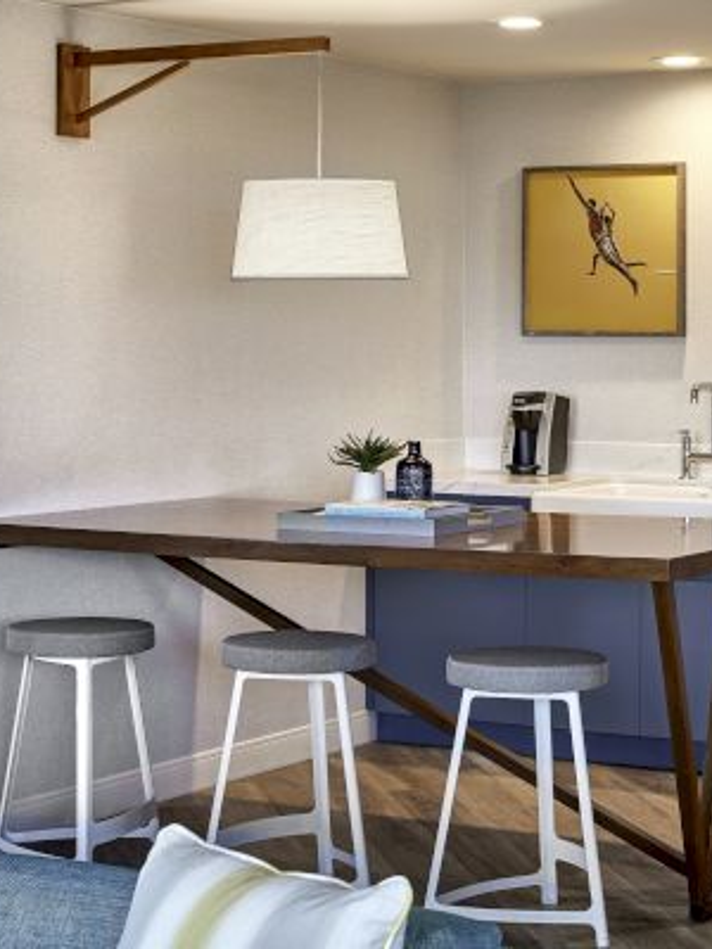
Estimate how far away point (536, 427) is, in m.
7.04
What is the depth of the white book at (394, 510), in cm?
487.5
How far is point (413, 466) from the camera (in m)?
5.20
